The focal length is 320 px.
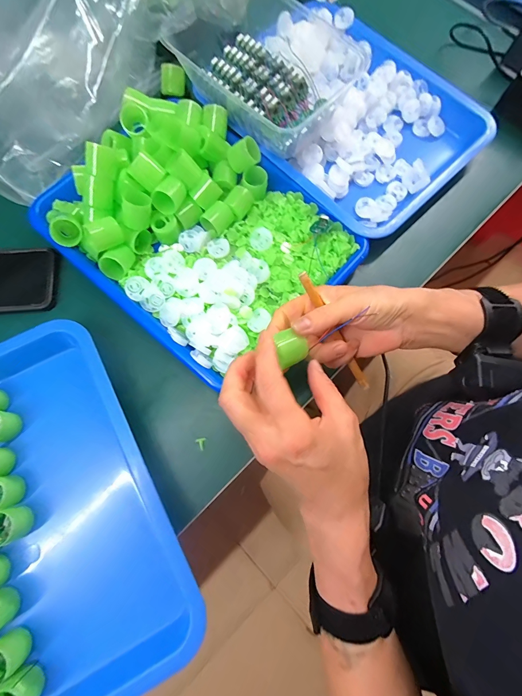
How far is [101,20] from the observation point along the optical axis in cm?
32.3

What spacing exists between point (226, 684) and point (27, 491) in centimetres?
96.1

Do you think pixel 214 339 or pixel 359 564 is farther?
pixel 214 339

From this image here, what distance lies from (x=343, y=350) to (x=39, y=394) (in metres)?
0.329

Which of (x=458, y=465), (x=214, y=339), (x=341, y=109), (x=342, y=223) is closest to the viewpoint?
(x=458, y=465)

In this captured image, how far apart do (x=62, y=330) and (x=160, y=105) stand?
0.944 feet

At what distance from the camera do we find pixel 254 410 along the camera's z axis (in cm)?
21.9

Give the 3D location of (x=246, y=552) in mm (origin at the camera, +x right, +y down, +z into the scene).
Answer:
(-42, 605, 945)

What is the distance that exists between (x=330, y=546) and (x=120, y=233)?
1.156 ft

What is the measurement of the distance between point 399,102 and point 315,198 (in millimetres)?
214

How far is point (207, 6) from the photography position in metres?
0.436

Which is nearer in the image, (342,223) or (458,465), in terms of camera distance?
(458,465)

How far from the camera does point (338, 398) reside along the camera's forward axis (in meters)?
0.244

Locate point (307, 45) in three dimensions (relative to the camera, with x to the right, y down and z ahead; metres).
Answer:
(0.063, -0.414, 0.437)

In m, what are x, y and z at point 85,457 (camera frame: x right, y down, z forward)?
(-0.207, 0.129, 0.377)

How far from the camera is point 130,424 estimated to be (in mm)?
308

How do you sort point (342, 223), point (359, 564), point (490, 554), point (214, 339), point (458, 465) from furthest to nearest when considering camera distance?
point (342, 223) > point (214, 339) > point (458, 465) > point (359, 564) > point (490, 554)

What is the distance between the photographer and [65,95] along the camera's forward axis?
1.432 ft

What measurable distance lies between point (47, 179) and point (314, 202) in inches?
12.99

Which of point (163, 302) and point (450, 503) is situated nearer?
point (450, 503)

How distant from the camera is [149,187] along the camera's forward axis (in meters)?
0.351

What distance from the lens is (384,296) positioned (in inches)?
10.66

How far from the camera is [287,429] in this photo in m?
0.205
